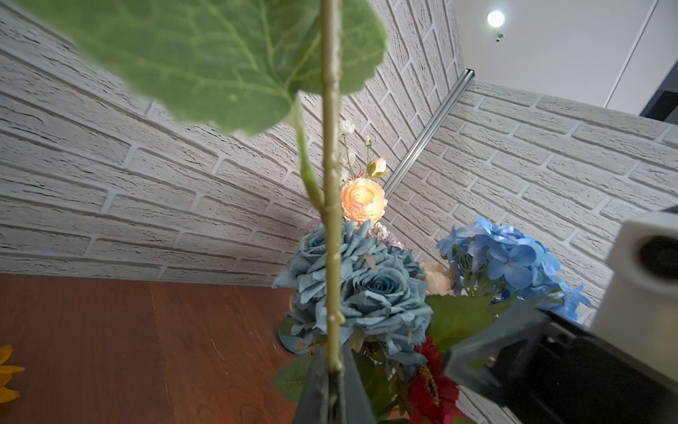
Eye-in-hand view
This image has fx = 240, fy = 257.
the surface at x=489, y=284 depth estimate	0.294 m
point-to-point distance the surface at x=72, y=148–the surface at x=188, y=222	0.218 m
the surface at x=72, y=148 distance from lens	0.365 m
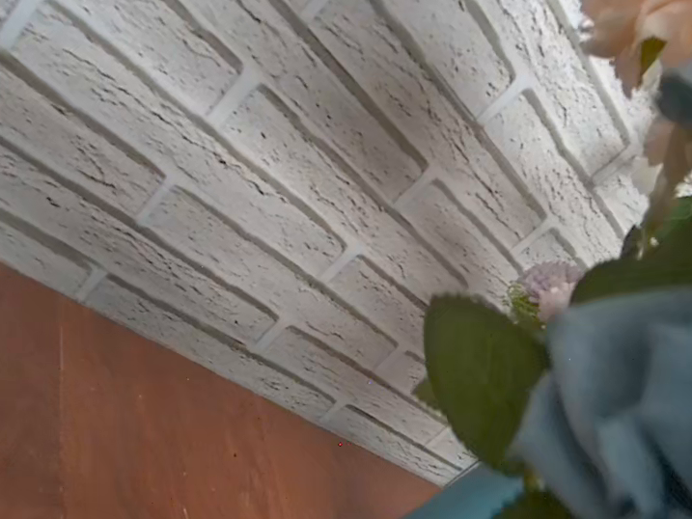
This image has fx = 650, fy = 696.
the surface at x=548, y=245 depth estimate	0.682 m
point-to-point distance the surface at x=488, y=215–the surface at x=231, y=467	0.324 m
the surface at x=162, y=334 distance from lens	0.580 m
